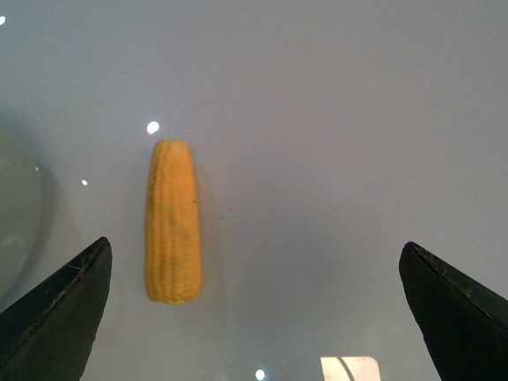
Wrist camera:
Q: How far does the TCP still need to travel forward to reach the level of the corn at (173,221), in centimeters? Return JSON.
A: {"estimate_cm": 16.8}
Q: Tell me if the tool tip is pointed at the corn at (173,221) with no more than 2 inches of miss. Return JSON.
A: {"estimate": false}
